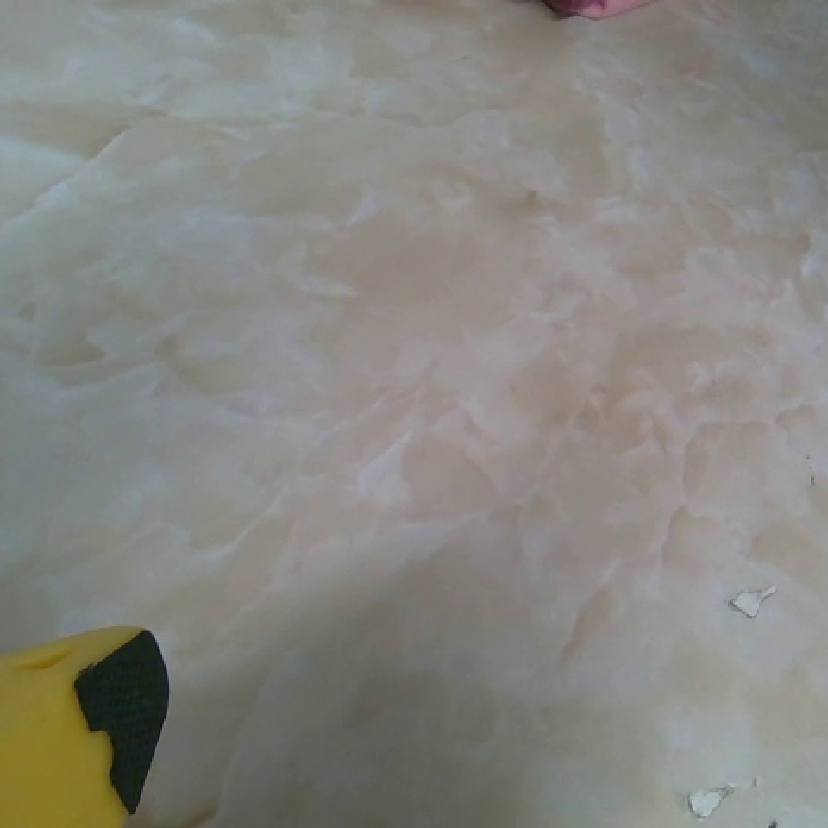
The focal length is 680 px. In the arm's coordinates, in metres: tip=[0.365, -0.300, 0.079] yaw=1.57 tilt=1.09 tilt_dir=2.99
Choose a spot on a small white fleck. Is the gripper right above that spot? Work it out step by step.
Small white fleck: at (749, 602)
Going straight down, the gripper lands at: (418, 744)
Error right in the image: about 0.087 m
Error up in the image: about 0.038 m
Image right, in the arm's axes = (cos(yaw), sin(yaw)) = (cos(1.57), sin(1.57)) = (0.001, 1.000)
Image up, in the arm's axes = (-sin(yaw), cos(yaw)) = (-1.000, 0.001)
Move = error right * image right + error up * image up = 0.087 * (0.001, 1.000) + 0.038 * (-1.000, 0.001) = (-0.038, 0.087) m
Target = tip + move = (0.365, -0.300) + (-0.038, 0.087) = (0.327, -0.213) m
Distance to move = sqrt((-0.038)^2 + 0.087^2) = 0.095 m
Lined up (within 0.02 m)? 0.095 >= 0.02, so no
